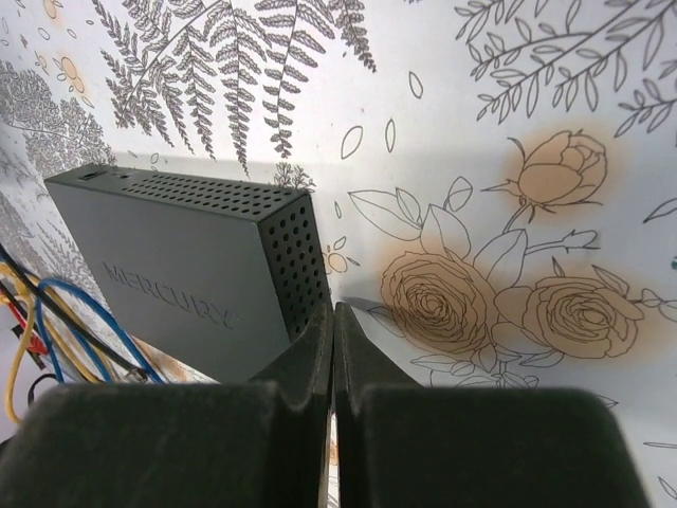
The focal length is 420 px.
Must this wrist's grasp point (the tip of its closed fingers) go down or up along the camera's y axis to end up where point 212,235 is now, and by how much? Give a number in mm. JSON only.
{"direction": "up", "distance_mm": 27}

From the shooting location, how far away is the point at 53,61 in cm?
19.6

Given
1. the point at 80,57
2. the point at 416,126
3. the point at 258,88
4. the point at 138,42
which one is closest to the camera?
the point at 416,126

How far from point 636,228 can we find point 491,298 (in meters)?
0.04

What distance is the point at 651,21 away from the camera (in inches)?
2.84

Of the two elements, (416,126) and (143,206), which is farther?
(143,206)

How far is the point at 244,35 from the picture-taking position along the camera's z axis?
4.88 inches

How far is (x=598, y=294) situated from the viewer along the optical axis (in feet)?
0.33

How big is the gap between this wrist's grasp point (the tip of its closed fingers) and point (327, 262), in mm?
18

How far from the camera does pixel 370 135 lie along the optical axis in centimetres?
11.6

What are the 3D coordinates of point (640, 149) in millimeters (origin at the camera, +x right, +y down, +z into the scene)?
(60, -22, 82)

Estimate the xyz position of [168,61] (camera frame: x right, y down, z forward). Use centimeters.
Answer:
(-6.2, -7.1, 14.9)

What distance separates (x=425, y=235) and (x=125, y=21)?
135 mm

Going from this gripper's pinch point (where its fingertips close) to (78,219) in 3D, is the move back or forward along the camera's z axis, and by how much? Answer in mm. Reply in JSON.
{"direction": "forward", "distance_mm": 56}

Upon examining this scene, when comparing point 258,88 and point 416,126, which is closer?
point 416,126

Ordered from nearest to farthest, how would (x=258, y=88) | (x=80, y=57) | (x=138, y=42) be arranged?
(x=258, y=88), (x=138, y=42), (x=80, y=57)

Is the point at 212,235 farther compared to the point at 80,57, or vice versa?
the point at 80,57

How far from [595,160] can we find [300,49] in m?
0.08

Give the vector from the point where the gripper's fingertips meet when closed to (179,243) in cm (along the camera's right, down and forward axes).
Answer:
(-5.9, -2.5, 0.8)

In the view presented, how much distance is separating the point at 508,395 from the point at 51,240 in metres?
0.40

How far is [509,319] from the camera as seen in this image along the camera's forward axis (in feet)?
0.39

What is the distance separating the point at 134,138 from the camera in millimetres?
187

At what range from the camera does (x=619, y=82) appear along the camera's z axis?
0.258 ft

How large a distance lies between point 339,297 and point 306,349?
0.06 m

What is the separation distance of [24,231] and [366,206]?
381 mm

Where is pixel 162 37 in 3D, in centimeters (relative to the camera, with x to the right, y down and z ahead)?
(-6.2, -7.8, 14.5)

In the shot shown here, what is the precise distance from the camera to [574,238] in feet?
0.32
